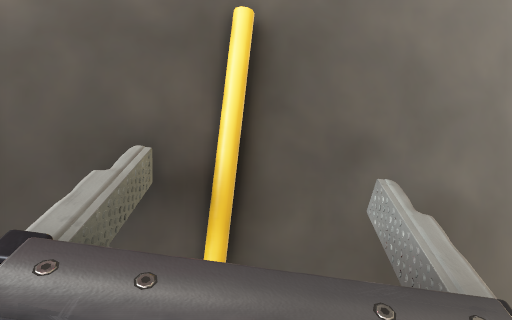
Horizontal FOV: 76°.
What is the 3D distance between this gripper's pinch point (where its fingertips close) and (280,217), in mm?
38

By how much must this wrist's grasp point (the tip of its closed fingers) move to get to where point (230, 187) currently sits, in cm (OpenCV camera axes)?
(-1.7, 0.5, 1.3)

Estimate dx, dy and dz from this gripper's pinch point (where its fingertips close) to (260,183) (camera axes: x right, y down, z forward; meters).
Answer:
(-0.001, 0.004, 0.027)

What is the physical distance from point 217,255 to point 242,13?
0.438ft

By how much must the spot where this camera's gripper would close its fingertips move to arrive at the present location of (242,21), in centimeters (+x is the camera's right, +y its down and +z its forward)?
(-1.1, -8.8, 1.8)

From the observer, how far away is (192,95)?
0.186 metres

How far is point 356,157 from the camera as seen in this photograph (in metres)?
0.203

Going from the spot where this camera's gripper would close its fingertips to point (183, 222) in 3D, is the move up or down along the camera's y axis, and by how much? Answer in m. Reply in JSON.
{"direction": "down", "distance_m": 0.025}

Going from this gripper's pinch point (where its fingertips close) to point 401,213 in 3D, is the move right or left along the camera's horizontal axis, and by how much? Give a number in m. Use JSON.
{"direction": "right", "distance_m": 0.056}

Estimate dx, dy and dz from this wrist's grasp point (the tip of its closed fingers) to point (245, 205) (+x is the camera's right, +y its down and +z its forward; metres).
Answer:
(-0.009, 0.016, 0.024)

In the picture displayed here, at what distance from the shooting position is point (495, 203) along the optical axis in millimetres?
221

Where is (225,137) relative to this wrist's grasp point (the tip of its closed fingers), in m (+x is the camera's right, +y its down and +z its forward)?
(-0.020, -0.022, 0.013)

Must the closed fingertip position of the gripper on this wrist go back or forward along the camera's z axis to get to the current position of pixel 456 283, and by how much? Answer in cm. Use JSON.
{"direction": "back", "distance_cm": 6.6}

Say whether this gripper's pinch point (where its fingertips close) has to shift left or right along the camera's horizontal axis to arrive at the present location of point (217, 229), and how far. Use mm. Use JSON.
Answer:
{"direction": "left", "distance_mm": 24}

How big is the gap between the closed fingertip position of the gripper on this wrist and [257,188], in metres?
0.027

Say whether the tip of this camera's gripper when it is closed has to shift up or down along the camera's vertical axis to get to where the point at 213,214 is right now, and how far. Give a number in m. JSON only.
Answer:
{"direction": "down", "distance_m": 0.019}

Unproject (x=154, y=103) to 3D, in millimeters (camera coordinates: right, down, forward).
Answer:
(-57, -32, 181)

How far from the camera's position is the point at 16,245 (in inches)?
3.31
